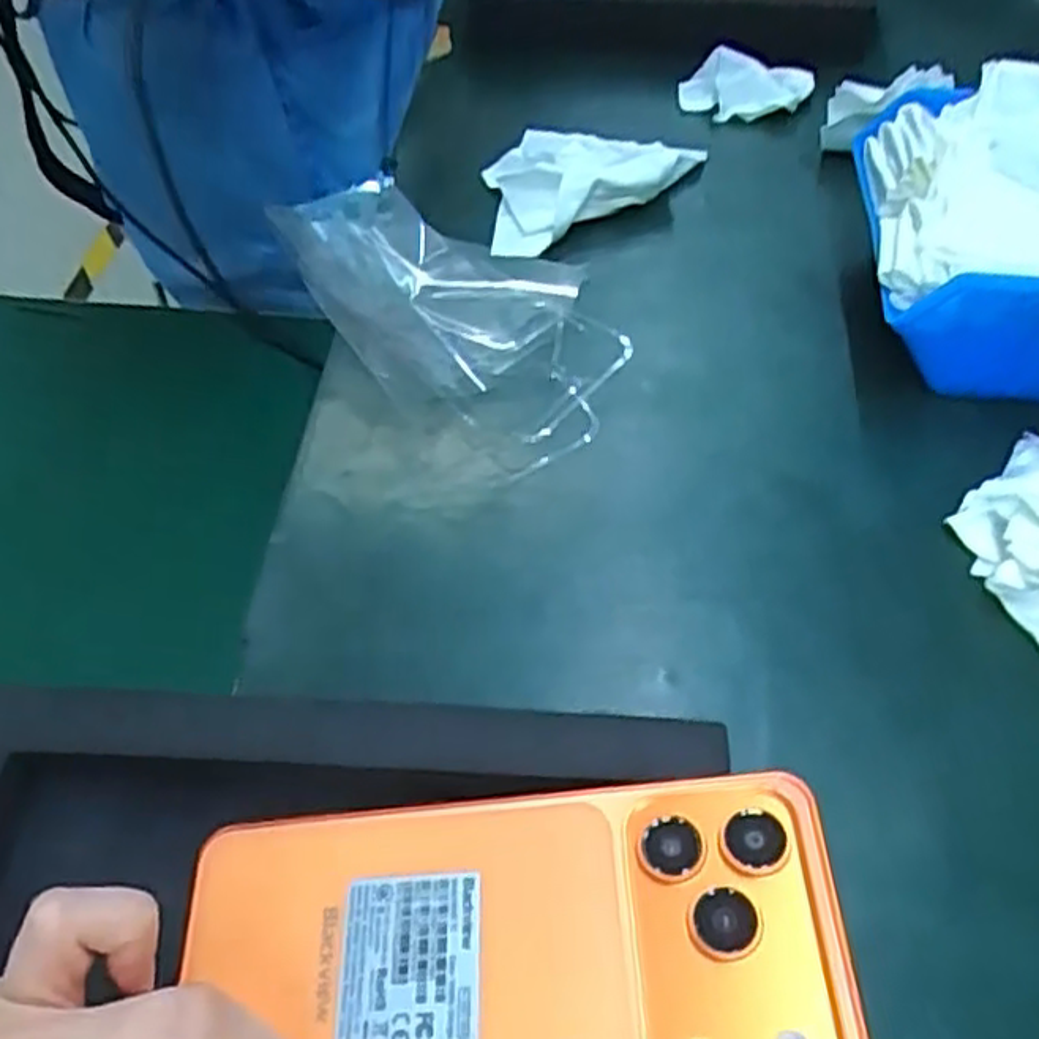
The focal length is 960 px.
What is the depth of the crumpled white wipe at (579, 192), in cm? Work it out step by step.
Endpoints: (492, 255), (704, 150)
True size ≈ 11.5 cm
Size in pixels = sqrt((704 - 492)^2 + (255 - 150)^2) = 237 px
Depth = focal length * true size / size in pixels = 960 * 11.5 / 237 = 46.6 cm
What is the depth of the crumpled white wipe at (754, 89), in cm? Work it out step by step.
Endpoints: (689, 77), (797, 109)
True size ≈ 5.8 cm
Size in pixels = sqrt((797 - 689)^2 + (109 - 77)^2) = 113 px
Depth = focal length * true size / size in pixels = 960 * 5.8 / 113 = 49.3 cm
